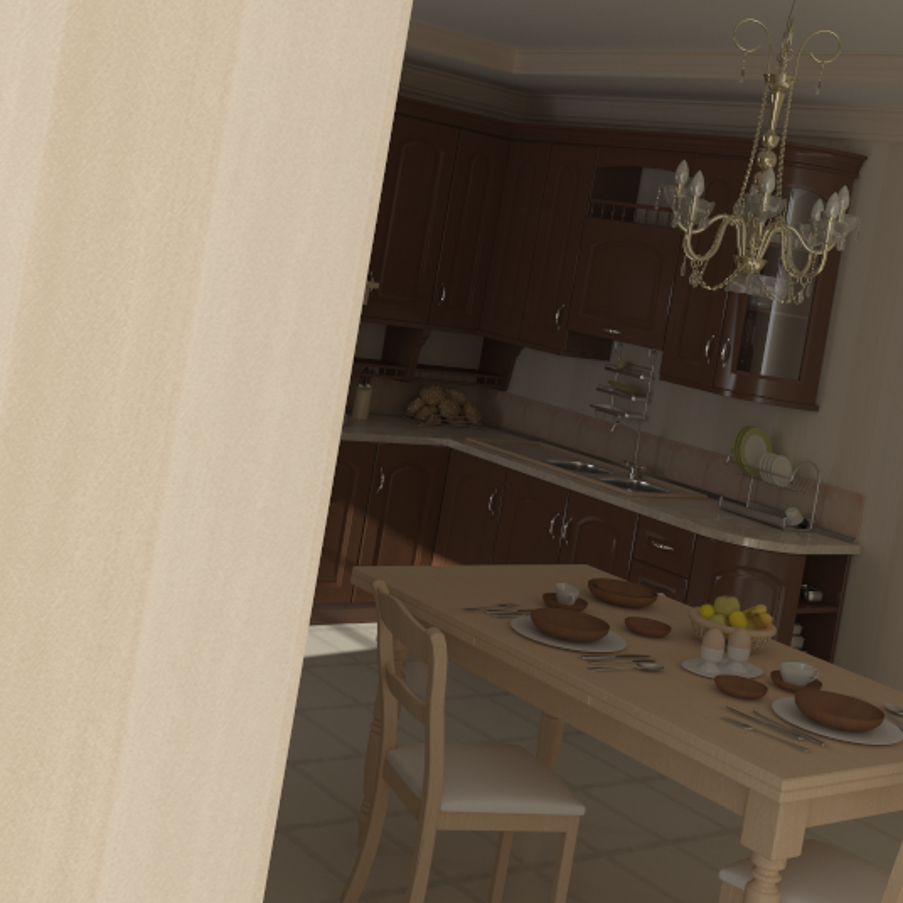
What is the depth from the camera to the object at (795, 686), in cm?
366.4
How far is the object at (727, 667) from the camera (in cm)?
372.8
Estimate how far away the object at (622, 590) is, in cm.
429.1
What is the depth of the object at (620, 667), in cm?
357.9
